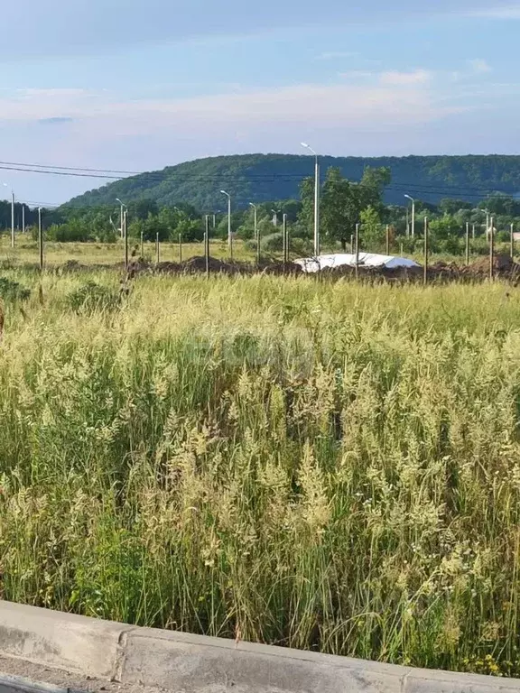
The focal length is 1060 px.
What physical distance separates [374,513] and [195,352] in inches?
170

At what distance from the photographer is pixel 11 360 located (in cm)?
830

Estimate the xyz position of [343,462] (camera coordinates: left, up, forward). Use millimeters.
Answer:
(-421, -585, 5324)

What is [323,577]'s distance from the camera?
4617 mm

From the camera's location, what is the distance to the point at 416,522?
4691 mm

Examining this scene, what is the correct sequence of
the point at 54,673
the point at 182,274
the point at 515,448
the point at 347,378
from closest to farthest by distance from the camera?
the point at 54,673 < the point at 515,448 < the point at 347,378 < the point at 182,274

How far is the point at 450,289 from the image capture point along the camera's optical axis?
17.5m

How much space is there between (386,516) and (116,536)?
4.25ft

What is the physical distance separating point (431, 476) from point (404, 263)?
3654cm

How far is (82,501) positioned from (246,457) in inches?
35.7

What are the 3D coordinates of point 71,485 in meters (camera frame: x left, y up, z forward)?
(1.06, -0.79, 5.96)

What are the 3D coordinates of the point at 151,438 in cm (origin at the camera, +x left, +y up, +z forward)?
(70, -59, 677)

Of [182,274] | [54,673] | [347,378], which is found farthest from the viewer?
[182,274]

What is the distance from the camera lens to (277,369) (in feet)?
28.3

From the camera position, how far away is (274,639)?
4578 millimetres

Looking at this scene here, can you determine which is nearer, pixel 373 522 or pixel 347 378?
pixel 373 522

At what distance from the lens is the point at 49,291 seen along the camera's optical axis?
16.2 m

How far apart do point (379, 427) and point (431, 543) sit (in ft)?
5.87

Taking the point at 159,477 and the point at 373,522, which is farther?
the point at 159,477

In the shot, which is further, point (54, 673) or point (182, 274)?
point (182, 274)

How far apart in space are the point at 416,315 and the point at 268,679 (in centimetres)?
926

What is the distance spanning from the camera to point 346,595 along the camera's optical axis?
4707 millimetres

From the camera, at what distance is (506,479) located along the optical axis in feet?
16.8
